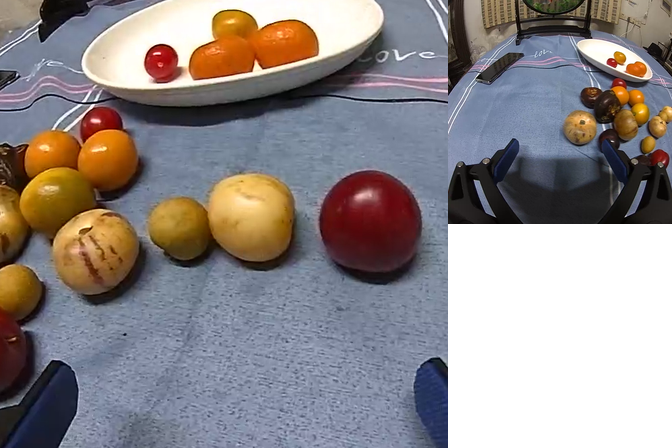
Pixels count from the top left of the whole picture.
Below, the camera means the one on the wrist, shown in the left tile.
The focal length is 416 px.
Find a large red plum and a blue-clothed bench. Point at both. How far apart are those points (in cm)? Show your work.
Large red plum: pixel (370, 221), depth ≈ 14.3 cm
Blue-clothed bench: pixel (254, 413), depth ≈ 13.3 cm
Gap in the image plane ≈ 7.8 cm
Depth gap = 14.3 - 13.3 = 1.0 cm
Total distance = √(gap in the image plane² + depth gap²) = √(7.8² + 1.0²) = 7.9 cm
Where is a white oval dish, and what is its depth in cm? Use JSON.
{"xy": [118, 50], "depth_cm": 34.9}
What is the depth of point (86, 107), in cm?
30.9
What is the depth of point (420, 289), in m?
0.153
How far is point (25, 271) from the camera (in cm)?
17.4
